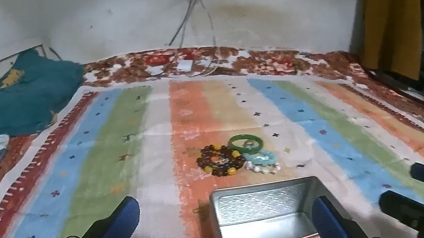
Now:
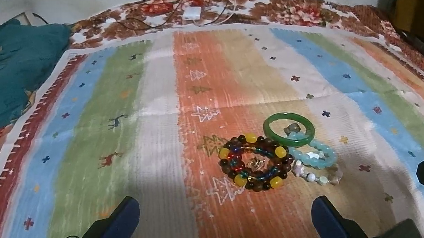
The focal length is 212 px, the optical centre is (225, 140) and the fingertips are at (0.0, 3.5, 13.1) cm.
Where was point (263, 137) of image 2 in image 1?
[225, 146]
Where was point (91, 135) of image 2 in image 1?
[108, 145]
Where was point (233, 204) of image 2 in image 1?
[202, 181]
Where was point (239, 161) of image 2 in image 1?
[209, 159]
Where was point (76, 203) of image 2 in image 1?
[97, 181]
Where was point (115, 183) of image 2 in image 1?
[127, 171]
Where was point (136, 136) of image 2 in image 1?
[142, 146]
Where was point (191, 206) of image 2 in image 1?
[176, 180]
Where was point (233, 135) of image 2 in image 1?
[206, 145]
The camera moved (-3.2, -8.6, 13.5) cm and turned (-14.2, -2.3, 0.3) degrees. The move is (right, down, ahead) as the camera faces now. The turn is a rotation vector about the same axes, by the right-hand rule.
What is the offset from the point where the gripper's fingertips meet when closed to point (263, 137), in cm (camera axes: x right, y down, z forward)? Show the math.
In image 1: (225, 146)
Lens distortion: small
With the camera's turn undone = (225, 146) rotated by (14.2, 2.3, -0.3) degrees = (234, 93)
Disparity in y = 93 − 137 = -44 px
Pixels from centre = 93 − 140 = -47 px
Depth = (focal length × move down − pixels from centre × move ahead) / disparity = (212 × (-8.6) − (-47) × 13.5) / (-44) = (-1823.2 − (-634.5)) / (-44) = -1188.7 / (-44) = 27.0 cm
Right of the camera = (x − centre x) × depth / focal length = (263 − 225) × 27.0 / 212 = 4.8 cm
Down from the camera = (y − centre y) × depth / focal length = (137 − 140) × 27.0 / 212 = -0.4 cm
Offset = (right, down, depth) − fingertips = (4.8, -0.4, 27.0) − (0.0, 3.5, 13.1) = (4.8, -3.9, 13.9) cm
If I closed now, would that point be between the fingertips? no
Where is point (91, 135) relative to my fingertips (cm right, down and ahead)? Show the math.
In image 1: (108, 145)
Lens distortion: noticeable, but triangulation still works here
With the camera's turn undone = (108, 145) rotated by (14.2, 2.3, -0.3) degrees = (116, 93)
Disparity in y = 93 − 135 = -42 px
Pixels from centre = 93 − 140 = -47 px
Depth = (focal length × move down − pixels from centre × move ahead) / disparity = (212 × (-8.6) − (-47) × 13.5) / (-42) = (-1823.2 − (-634.5)) / (-42) = -1188.7 / (-42) = 28.3 cm
Right of the camera ≈ -20.9 cm
Down from the camera ≈ -0.7 cm
Offset = (right, down, depth) − fingertips = (-20.9, -0.7, 28.3) − (0.0, 3.5, 13.1) = (-20.9, -4.2, 15.2) cm
If I closed now, would that point be between the fingertips? no
